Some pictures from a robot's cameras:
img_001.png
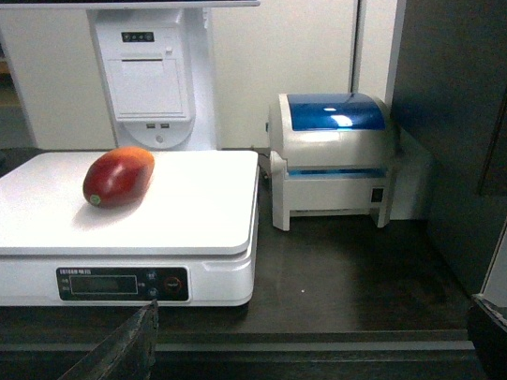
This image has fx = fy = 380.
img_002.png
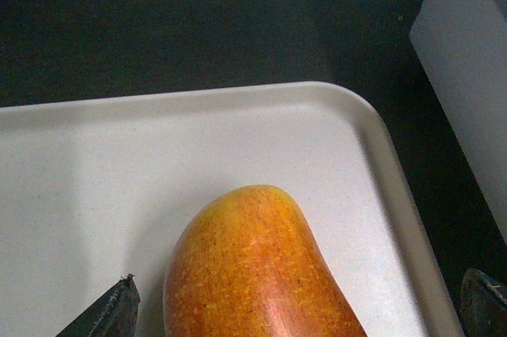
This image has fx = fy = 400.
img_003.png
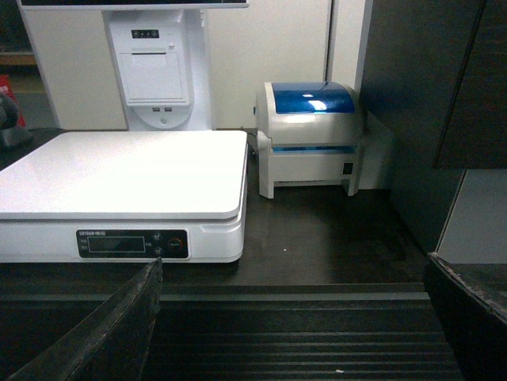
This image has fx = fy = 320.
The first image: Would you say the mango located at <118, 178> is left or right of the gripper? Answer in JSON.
{"value": "left"}
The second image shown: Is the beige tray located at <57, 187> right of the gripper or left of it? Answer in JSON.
{"value": "left"}
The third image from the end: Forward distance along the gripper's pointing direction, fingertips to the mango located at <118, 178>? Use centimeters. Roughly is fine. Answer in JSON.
{"value_cm": 29}
